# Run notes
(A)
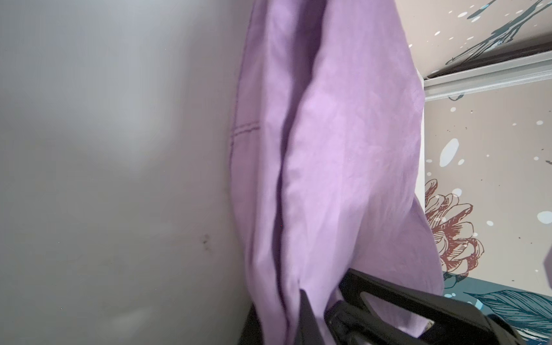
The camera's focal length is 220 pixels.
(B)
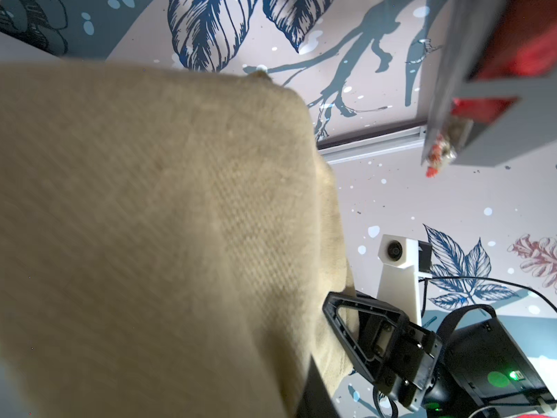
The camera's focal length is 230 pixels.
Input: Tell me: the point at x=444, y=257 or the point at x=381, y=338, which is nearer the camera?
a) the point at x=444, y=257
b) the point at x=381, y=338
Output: b) the point at x=381, y=338
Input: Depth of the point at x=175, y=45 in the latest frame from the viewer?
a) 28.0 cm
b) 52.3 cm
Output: a) 28.0 cm
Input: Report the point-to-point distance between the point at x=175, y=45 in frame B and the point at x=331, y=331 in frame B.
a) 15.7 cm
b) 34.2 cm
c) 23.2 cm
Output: b) 34.2 cm
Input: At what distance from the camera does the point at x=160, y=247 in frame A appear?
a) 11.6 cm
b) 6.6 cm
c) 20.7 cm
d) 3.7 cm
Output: b) 6.6 cm
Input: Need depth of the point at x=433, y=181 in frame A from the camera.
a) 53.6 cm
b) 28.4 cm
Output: a) 53.6 cm
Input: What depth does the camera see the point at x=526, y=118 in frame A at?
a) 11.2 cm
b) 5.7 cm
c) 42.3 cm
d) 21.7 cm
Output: c) 42.3 cm
